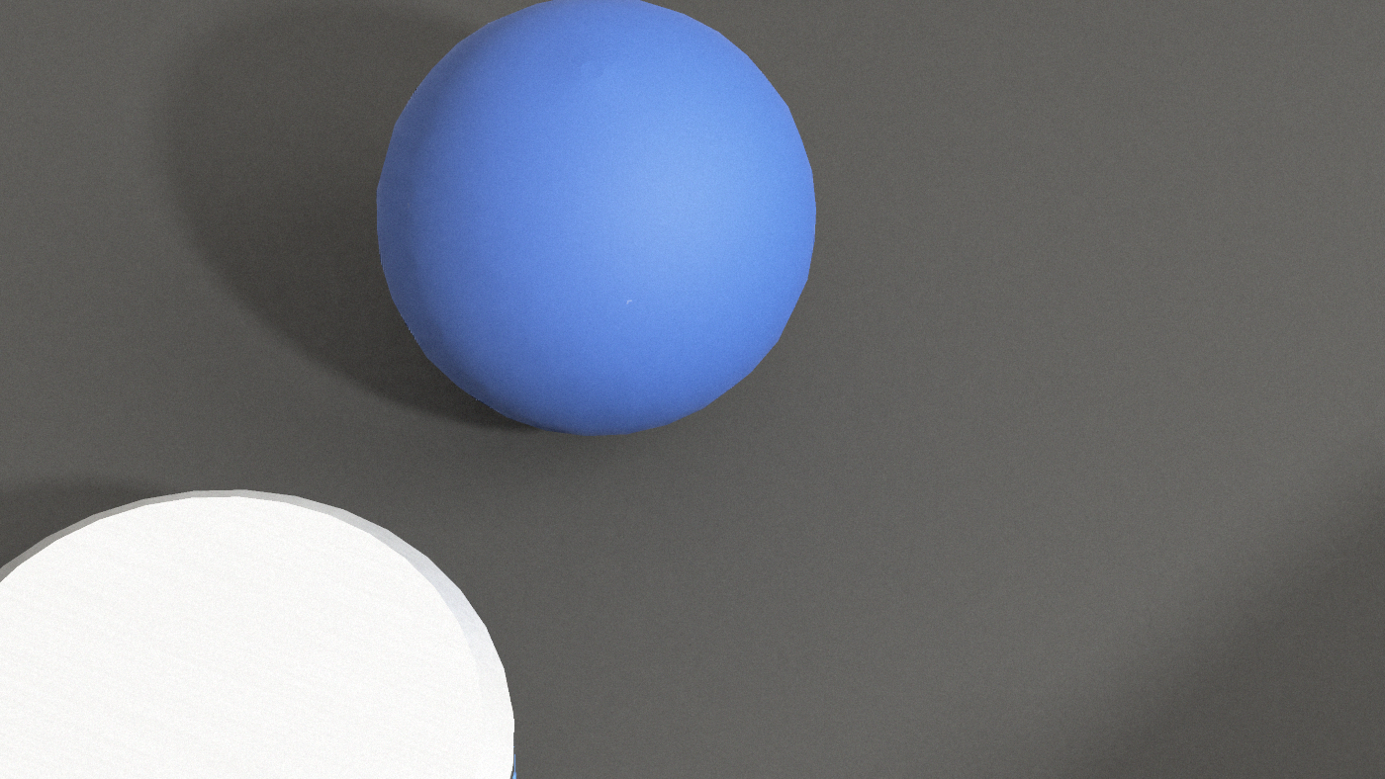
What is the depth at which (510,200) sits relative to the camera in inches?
20.36

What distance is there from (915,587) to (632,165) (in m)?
0.08

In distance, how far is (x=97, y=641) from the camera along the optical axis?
50.1cm

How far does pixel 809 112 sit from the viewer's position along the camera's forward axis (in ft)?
1.99

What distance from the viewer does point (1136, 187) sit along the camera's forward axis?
596 millimetres

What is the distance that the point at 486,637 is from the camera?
50.5 centimetres

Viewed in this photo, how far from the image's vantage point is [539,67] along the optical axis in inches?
20.59

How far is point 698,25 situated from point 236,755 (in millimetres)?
131

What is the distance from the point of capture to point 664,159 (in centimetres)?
51.7

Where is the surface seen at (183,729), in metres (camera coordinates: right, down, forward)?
(-0.069, 0.046, 0.492)

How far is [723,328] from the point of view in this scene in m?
0.53

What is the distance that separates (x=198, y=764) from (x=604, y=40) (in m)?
0.12

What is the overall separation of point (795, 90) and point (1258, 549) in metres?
0.12

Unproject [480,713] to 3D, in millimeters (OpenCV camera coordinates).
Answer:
(-29, 44, 494)

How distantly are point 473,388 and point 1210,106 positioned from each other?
0.14 m

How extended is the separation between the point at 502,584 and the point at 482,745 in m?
0.06

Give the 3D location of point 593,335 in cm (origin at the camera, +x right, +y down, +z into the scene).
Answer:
(-1.4, -0.8, 52.1)

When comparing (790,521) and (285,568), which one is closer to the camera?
(285,568)

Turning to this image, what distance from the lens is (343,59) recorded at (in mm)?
612

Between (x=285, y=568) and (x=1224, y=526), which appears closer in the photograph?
(x=285, y=568)
